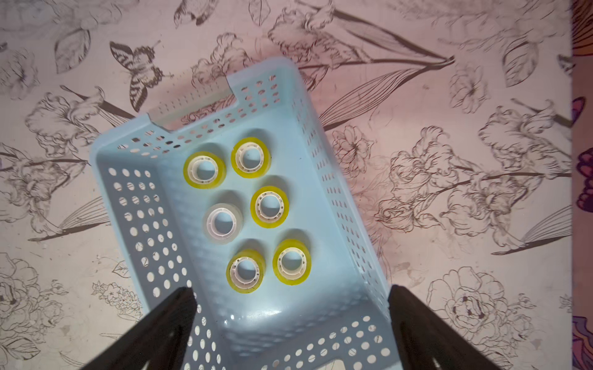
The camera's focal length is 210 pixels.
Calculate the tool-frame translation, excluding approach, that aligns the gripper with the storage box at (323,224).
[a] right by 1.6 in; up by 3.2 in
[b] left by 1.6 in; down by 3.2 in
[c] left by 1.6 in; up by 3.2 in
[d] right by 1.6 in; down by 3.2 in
[d] right by 1.6 in; down by 3.2 in
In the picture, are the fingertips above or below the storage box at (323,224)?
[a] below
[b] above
[a] below
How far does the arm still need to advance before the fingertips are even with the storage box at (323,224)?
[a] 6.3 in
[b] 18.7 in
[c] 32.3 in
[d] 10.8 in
[a] 6.3 in
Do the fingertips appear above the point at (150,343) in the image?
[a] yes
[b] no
[a] yes
